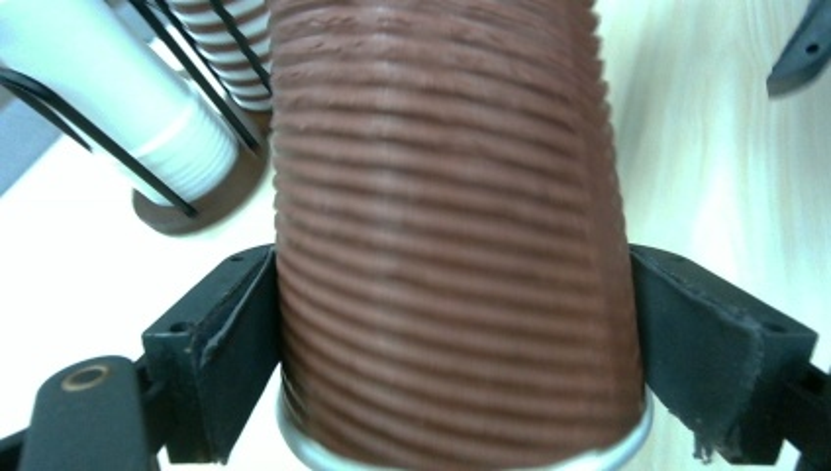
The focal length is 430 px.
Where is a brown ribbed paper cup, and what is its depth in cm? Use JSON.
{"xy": [463, 364], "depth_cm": 6.6}
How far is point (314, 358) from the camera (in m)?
0.073
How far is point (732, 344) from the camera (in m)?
0.064
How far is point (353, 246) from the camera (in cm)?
6.9
